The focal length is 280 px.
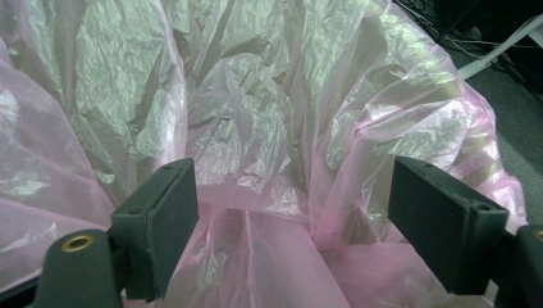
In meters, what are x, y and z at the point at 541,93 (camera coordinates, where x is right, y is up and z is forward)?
(1.553, 0.354, 1.587)

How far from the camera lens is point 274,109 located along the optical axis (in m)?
0.143

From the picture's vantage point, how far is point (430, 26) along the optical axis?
5.271ft

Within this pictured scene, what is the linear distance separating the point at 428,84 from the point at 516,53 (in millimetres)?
2049

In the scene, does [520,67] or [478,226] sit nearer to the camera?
[478,226]

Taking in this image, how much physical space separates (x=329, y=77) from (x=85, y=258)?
119 mm

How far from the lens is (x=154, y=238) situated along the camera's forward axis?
2.55 inches

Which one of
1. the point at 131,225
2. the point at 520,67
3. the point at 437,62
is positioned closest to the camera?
the point at 131,225

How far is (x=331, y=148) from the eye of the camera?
13.5cm

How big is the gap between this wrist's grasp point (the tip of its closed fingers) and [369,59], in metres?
0.067

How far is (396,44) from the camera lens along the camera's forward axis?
4.94 inches

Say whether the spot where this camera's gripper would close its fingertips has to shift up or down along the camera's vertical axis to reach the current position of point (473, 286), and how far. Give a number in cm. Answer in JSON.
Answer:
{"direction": "down", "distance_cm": 2.4}

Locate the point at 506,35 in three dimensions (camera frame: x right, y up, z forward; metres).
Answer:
(1.295, 0.654, 1.514)

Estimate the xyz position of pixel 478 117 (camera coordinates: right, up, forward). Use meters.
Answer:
(0.087, 0.016, 0.115)

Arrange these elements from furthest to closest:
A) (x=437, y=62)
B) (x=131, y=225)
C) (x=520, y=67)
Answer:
(x=520, y=67) > (x=437, y=62) > (x=131, y=225)

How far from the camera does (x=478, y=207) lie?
0.064 m

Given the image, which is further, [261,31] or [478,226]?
[261,31]

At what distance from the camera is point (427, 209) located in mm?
78

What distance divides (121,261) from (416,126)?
4.66 inches

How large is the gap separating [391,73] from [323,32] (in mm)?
38

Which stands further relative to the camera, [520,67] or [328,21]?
[520,67]

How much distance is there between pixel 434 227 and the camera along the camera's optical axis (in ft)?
0.246

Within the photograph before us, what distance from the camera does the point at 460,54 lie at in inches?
62.83

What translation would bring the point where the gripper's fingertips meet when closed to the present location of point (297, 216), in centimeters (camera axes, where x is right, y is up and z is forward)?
(0.5, -2.4, 3.2)

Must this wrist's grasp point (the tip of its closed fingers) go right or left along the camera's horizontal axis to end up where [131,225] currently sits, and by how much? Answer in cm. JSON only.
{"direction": "left", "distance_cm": 4.0}

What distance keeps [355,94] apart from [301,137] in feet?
0.109
